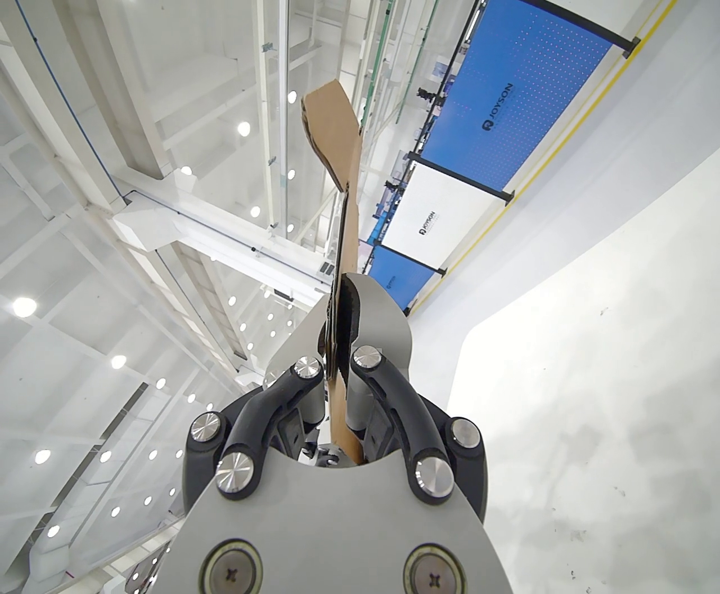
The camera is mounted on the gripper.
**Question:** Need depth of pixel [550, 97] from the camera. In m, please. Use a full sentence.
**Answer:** Seen from the camera, pixel [550, 97] lies at a depth of 2.08 metres.

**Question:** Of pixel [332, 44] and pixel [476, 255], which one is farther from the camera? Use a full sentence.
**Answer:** Of pixel [476, 255] and pixel [332, 44], the more remote from the camera is pixel [332, 44].

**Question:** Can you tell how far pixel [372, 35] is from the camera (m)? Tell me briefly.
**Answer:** The image puts pixel [372, 35] at a depth of 3.89 metres.

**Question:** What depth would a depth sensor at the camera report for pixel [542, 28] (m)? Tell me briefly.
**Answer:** The distance from the camera to pixel [542, 28] is 1.79 metres.

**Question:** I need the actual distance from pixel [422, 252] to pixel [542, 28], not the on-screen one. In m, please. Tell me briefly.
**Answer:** The straight-line distance between pixel [422, 252] and pixel [542, 28] is 2.52 metres.

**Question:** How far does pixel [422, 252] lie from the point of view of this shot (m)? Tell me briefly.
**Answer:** Pixel [422, 252] is at a depth of 3.79 metres.

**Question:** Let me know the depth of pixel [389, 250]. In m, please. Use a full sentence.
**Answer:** Seen from the camera, pixel [389, 250] lies at a depth of 3.91 metres.

